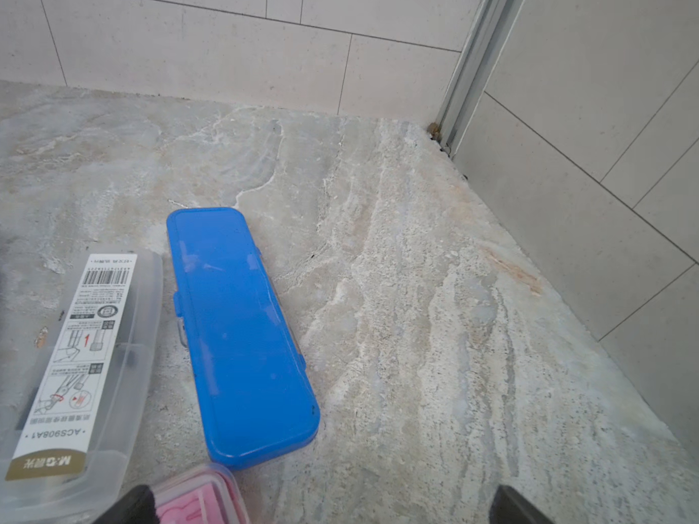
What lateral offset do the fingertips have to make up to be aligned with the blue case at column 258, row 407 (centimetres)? Left: 2.7 cm
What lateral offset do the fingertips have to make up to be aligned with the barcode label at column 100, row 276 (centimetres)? Left: 11.9 cm
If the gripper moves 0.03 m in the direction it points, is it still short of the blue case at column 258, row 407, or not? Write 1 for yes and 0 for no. 1
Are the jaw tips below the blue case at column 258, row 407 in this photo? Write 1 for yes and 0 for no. 1
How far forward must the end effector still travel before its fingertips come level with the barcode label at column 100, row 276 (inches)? Around 4.2 in
